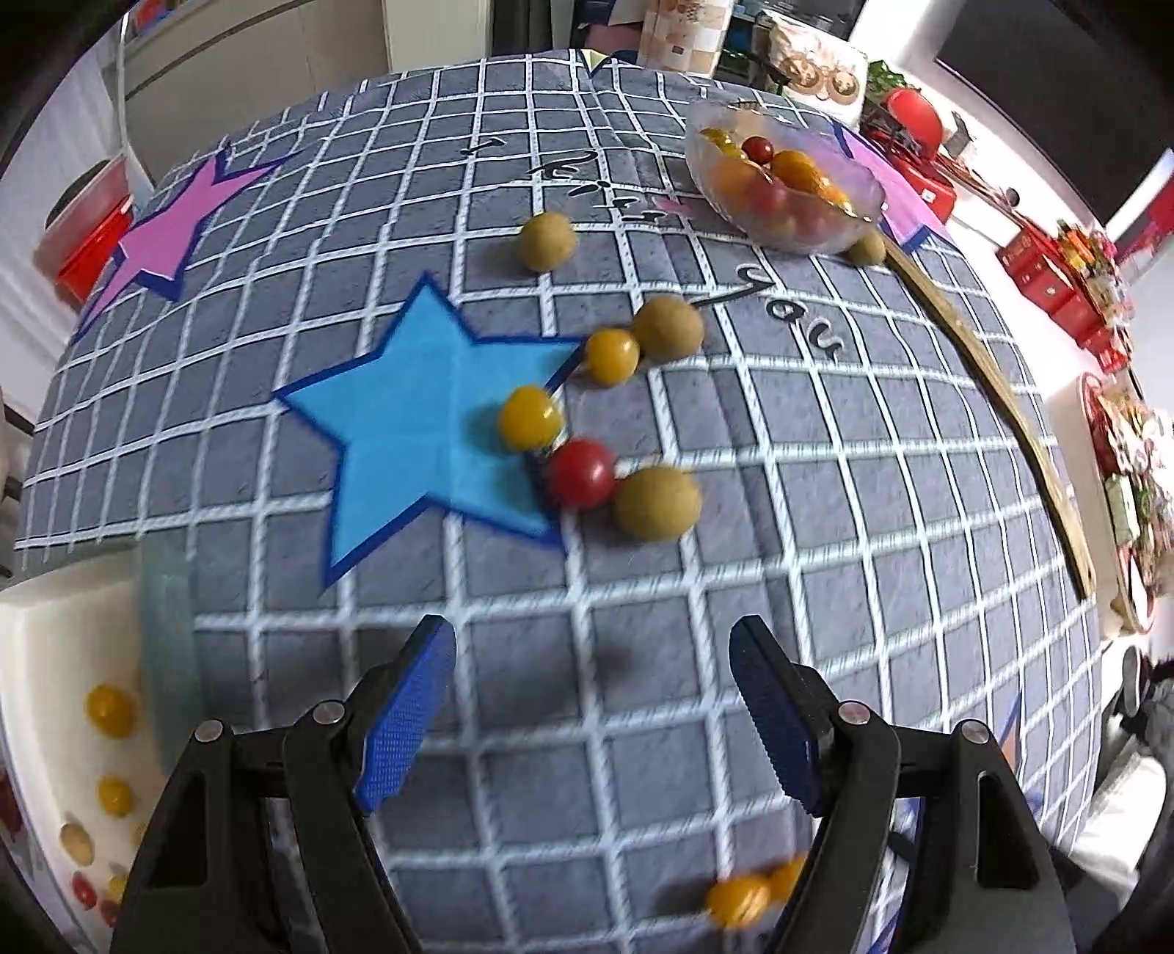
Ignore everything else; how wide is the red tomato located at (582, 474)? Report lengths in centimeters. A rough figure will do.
2
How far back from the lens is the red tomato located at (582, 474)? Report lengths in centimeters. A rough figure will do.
14
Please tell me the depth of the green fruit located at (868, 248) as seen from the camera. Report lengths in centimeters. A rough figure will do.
20
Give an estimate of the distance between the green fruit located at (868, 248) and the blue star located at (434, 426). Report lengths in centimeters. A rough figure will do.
26
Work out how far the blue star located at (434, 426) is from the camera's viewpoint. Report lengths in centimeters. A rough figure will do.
16
